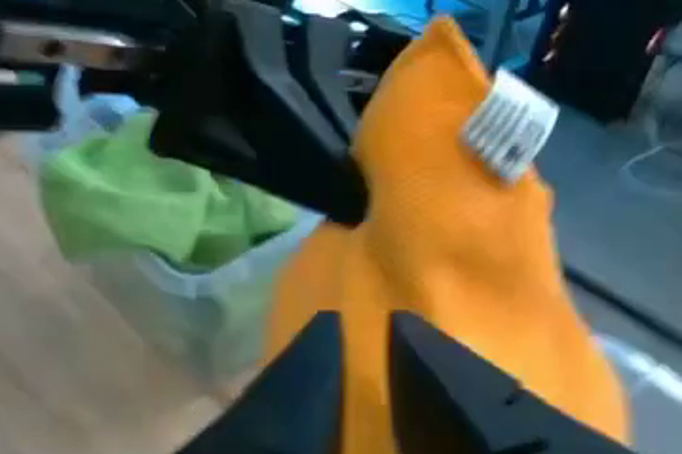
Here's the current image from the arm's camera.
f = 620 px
Query: Is the cloth at x=132, y=200 right of the gripper or left of it?
Result: Left.
Query: What about the bright orange microfibre towel at x=447, y=255, within 3.2 cm of the jaw tips? Reply YES or NO.
Result: NO.
Query: How far does the TCP still need to travel forward to reach the level of the cloth at x=132, y=200? Roughly is fine.
Result: 32 cm.
